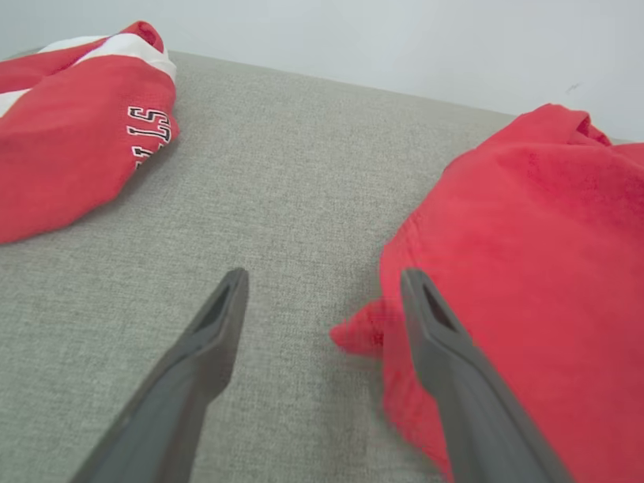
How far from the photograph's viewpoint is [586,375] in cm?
13.3

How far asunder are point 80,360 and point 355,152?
18.4 cm

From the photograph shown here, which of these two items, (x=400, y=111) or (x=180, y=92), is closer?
(x=180, y=92)

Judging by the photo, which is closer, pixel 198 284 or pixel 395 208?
pixel 198 284

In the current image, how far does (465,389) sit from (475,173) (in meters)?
0.125

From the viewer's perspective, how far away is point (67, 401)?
0.412ft

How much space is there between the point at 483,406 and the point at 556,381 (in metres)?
0.085

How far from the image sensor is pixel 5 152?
0.152 metres

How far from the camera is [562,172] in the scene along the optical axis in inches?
6.63

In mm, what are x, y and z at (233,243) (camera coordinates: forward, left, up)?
(177, 41, -1)

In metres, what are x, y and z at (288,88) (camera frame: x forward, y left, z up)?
(0.316, 0.028, 0.126)

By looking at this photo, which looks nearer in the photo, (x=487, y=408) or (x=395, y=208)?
(x=487, y=408)

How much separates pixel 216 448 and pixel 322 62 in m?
0.475

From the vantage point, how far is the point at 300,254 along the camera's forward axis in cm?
17.7

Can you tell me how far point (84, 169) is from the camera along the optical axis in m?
0.164

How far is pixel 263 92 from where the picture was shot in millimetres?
297

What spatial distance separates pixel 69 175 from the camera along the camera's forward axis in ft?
0.528
